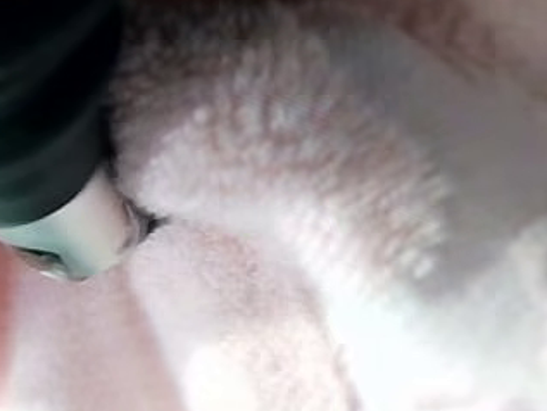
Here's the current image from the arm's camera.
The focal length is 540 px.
Question: Distance from the surface at (494, 297) to the surface at (242, 372)?
[A] 2.5 cm
[B] 11.4 cm
[C] 24.6 cm
[D] 5.3 cm
Answer: [D] 5.3 cm

Question: For this image, determine the depth of the surface at (287, 299).
[A] 5.4 cm
[B] 11.3 cm
Answer: [B] 11.3 cm

Question: How much distance separates the camera from the surface at (504, 327)?
[A] 16.7 cm
[B] 11.2 cm
[C] 5.1 cm
[D] 7.5 cm
Answer: [B] 11.2 cm

Question: what's the real distance the surface at (335, 366) to the surface at (520, 180)
[A] 5.2 cm
[B] 19.0 cm
[C] 2.7 cm
[D] 9.9 cm
Answer: [A] 5.2 cm

